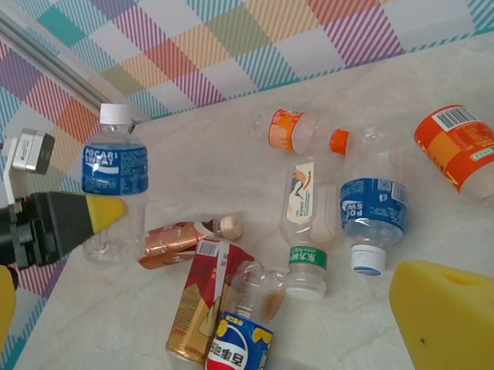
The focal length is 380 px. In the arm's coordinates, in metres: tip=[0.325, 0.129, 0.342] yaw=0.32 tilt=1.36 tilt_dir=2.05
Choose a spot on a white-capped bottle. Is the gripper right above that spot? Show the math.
White-capped bottle: at (374, 191)
Going straight down, the gripper lands: below the picture
Gap right in the picture ≈ 0.016 m
Gap up in the picture ≈ 0.204 m
Picture right, in the arm's axes = (cos(yaw), sin(yaw)) = (cos(0.32), sin(0.32)) = (0.949, 0.315)
Picture up, in the arm's axes = (-sin(yaw), cos(yaw)) = (-0.315, 0.949)
Move = gap right × picture right + gap up × picture up = 0.016 × (0.949, 0.315) + 0.204 × (-0.315, 0.949) = (-0.049, 0.199) m
New position = tip + move = (0.325, 0.129) + (-0.049, 0.199) = (0.276, 0.328) m
Length of the move = √((-0.049)² + 0.199²) = 0.205 m
Lined up (within 0.02 m)? 0.205 ≥ 0.02, so no
